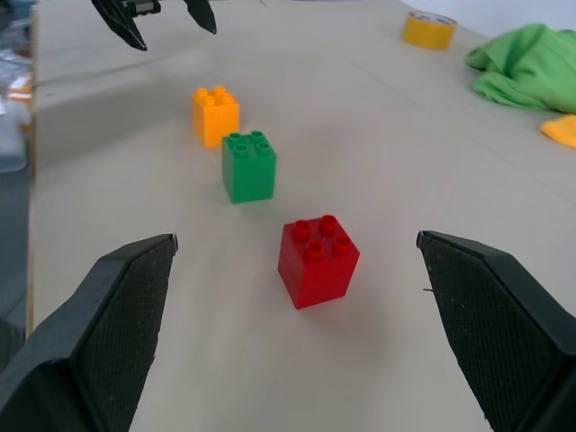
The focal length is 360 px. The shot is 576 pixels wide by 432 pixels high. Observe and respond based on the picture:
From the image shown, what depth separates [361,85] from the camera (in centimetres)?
45.0

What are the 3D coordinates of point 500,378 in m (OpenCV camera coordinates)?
(0.042, 0.032, 0.067)

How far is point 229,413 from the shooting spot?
0.15m

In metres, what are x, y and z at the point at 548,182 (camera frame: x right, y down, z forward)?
(0.249, -0.029, 0.327)

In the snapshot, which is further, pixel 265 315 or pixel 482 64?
pixel 482 64

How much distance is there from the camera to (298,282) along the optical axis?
0.620 feet

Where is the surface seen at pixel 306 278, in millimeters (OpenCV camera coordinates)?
(12, 33, 183)

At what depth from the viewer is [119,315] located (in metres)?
0.07

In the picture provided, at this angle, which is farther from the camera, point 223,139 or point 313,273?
point 223,139

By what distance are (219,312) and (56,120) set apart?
25.2 cm

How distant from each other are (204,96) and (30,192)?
0.484 ft

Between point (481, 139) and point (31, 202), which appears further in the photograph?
point (481, 139)

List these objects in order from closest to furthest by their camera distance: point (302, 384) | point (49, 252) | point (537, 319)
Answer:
point (537, 319), point (302, 384), point (49, 252)

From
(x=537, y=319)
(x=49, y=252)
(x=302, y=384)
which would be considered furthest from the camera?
(x=49, y=252)

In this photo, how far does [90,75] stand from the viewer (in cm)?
39.0

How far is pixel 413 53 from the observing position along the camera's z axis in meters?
0.59

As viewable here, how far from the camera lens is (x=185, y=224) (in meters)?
0.24

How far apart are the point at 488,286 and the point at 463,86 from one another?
1.697 feet

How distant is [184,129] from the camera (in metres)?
0.33

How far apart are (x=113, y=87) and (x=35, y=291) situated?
258 mm

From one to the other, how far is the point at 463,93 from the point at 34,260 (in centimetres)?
51.6

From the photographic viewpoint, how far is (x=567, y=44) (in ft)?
1.48

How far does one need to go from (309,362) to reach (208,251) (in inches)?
3.59
